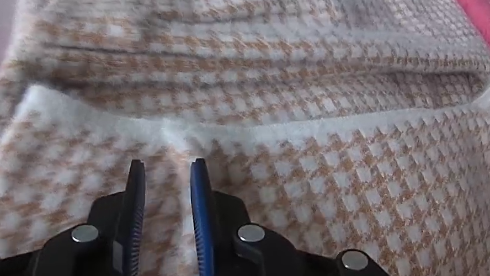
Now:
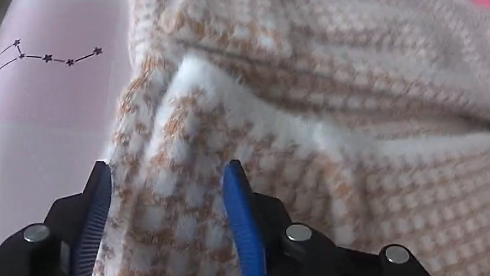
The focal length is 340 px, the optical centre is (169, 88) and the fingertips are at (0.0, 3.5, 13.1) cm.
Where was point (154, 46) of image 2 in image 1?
[17, 53]
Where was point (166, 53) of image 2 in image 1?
[26, 56]
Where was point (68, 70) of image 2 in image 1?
out of view
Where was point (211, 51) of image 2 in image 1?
[67, 48]
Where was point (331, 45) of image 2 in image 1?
[200, 24]
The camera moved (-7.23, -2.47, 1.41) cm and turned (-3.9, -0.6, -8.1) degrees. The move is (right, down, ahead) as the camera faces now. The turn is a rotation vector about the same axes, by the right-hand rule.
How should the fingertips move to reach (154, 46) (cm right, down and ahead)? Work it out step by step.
Match in image 1: (17, 53)
Lens distortion: too large to triangulate
Depth ≈ 16.2 cm
Right of the camera = (x - centre x) * depth / focal length = (154 - 169) * 16.2 / 340 = -0.7 cm
Down from the camera = (y - centre y) * depth / focal length = (46 - 88) * 16.2 / 340 = -2.0 cm
Offset = (right, down, depth) - fingertips = (-0.7, -2.0, 16.2) - (0.0, 3.5, 13.1) = (-0.7, -5.5, 3.1) cm
Between the fingers? no
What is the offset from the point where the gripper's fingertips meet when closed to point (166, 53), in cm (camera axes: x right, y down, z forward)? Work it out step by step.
Match in image 1: (26, 56)
Lens distortion: too large to triangulate
Depth ≈ 16.0 cm
Right of the camera = (x - centre x) * depth / focal length = (166 - 169) * 16.0 / 340 = -0.1 cm
Down from the camera = (y - centre y) * depth / focal length = (53 - 88) * 16.0 / 340 = -1.6 cm
Offset = (right, down, depth) - fingertips = (-0.1, -1.6, 16.0) - (0.0, 3.5, 13.1) = (-0.1, -5.1, 2.9) cm
Between the fingers? no
